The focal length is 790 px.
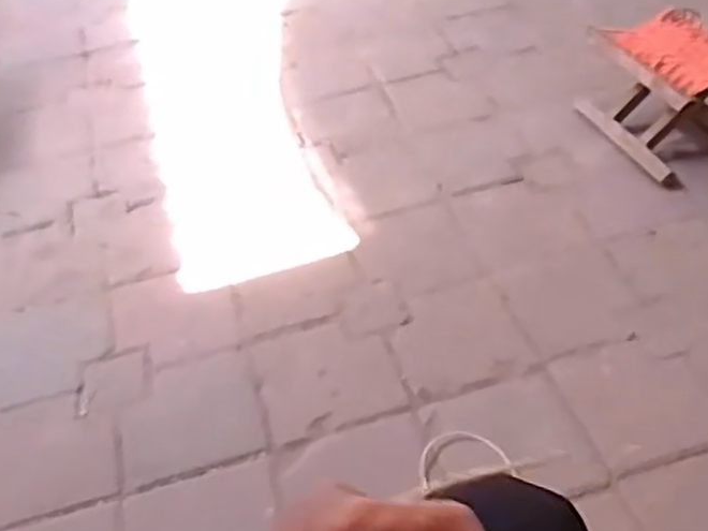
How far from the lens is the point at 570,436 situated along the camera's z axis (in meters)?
1.064

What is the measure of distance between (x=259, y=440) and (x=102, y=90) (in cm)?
109.4

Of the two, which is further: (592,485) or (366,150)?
(366,150)

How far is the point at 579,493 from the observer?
99.7 cm

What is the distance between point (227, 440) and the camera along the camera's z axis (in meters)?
1.111

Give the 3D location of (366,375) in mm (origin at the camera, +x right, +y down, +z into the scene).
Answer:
(19, 165, 1187)

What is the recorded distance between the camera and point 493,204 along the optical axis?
1.448 m

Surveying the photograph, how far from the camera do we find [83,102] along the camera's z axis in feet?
5.977

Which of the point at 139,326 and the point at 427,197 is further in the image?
the point at 427,197

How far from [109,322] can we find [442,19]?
112.6 cm

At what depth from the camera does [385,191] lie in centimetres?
147.9

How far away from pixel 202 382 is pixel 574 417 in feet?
1.804

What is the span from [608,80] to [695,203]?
33.3 centimetres

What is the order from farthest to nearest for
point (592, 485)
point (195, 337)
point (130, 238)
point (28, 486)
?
point (130, 238), point (195, 337), point (28, 486), point (592, 485)

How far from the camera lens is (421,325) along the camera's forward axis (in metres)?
1.234

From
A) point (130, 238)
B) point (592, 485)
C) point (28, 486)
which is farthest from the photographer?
point (130, 238)

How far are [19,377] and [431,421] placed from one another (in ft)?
2.183

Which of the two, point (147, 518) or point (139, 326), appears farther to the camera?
point (139, 326)

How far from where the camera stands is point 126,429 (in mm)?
1146

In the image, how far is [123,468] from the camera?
109.3 cm

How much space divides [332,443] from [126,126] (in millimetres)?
955

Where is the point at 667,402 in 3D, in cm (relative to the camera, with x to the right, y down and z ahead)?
(44.0, 19.2, 109.0)

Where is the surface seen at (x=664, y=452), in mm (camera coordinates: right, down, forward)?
(412, 247, 1032)
